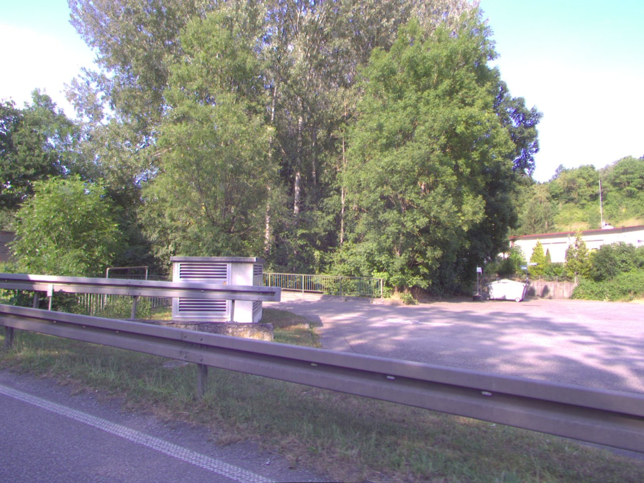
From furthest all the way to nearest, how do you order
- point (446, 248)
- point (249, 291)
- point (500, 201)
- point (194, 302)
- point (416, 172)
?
point (500, 201)
point (446, 248)
point (416, 172)
point (194, 302)
point (249, 291)

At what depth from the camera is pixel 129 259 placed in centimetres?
2996

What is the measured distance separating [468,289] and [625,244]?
21387mm

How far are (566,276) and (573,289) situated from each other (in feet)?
4.82

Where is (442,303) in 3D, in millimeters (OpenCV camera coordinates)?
(6931, 3422, 22964)

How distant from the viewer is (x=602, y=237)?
49.0 metres

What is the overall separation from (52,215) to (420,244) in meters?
16.6

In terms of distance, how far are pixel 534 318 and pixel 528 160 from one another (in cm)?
1615

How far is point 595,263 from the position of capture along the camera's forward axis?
140ft

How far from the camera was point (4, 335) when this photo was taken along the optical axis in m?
6.76

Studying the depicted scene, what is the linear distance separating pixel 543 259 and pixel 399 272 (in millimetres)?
31907

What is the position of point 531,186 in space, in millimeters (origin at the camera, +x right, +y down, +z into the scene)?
(14477, -3666, 27916)

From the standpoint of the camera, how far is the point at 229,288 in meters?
8.21

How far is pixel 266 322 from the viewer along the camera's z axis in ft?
38.0

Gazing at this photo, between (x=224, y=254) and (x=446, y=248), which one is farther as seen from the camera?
(x=446, y=248)

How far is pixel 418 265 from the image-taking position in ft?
78.5

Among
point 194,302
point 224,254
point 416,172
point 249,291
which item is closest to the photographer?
point 249,291

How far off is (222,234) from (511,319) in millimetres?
11489

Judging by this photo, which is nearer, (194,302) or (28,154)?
(194,302)

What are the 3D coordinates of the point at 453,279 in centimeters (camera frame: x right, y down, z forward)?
(866, 243, 2624)

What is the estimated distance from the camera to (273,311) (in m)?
14.2

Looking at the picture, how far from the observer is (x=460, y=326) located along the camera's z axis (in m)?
13.4

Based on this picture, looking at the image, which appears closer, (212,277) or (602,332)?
(212,277)
